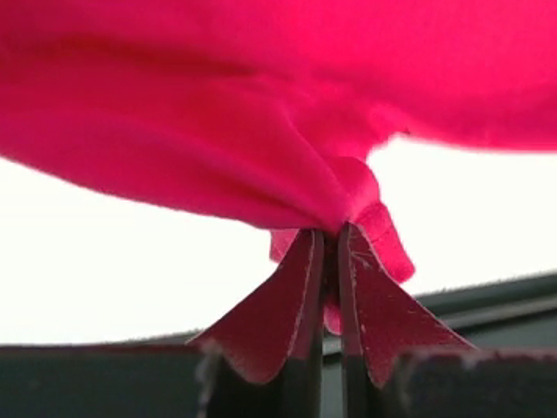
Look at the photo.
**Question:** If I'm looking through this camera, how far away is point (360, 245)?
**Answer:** 0.129 m

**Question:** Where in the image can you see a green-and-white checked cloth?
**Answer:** I can't find the green-and-white checked cloth in this picture.

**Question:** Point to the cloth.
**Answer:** (304, 16)

